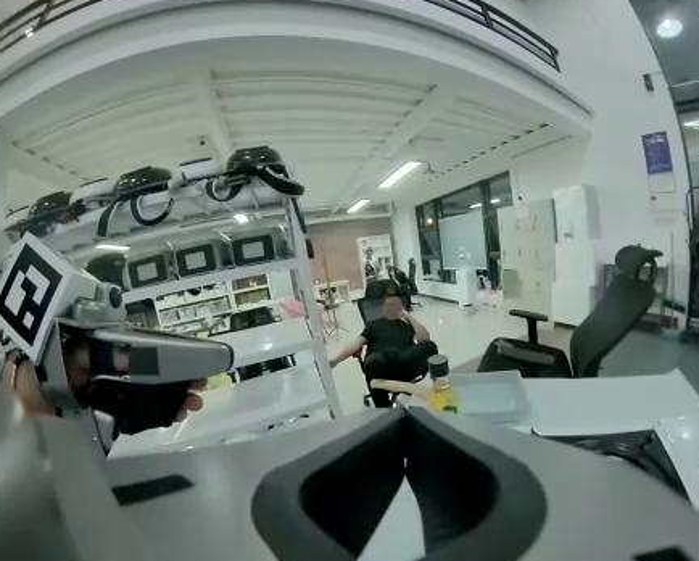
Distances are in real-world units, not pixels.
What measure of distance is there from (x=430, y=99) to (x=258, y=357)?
99.92 inches

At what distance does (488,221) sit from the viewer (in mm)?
4051

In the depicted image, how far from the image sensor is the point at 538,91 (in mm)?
1474

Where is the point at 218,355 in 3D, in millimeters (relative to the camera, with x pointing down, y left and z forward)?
(58, 108, 189)

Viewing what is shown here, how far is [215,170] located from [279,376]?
1.376m

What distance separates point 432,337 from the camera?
10.917 feet

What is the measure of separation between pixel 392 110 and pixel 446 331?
303.0 centimetres

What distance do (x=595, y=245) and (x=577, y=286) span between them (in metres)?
0.513

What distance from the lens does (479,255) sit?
14.404 ft

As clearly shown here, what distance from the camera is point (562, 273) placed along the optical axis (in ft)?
7.090

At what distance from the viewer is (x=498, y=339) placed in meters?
1.298

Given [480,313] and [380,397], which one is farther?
[480,313]

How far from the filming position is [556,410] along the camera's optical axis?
358mm

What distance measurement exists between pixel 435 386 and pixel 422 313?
454.5 cm

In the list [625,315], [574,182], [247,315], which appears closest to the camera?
[625,315]

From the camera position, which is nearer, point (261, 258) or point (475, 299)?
point (261, 258)

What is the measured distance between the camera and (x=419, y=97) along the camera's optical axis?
2.045 m

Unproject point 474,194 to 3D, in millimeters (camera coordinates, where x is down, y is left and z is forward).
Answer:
(-1789, -2442, 4320)

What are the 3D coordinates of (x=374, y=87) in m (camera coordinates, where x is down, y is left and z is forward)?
(-1.742, -0.141, 1.893)

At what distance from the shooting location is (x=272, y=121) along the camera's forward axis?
7.572 ft

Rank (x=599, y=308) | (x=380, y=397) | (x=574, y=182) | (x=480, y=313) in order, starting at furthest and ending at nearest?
1. (x=480, y=313)
2. (x=574, y=182)
3. (x=380, y=397)
4. (x=599, y=308)

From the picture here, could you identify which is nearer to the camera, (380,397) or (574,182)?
(380,397)

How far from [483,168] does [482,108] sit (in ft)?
5.559
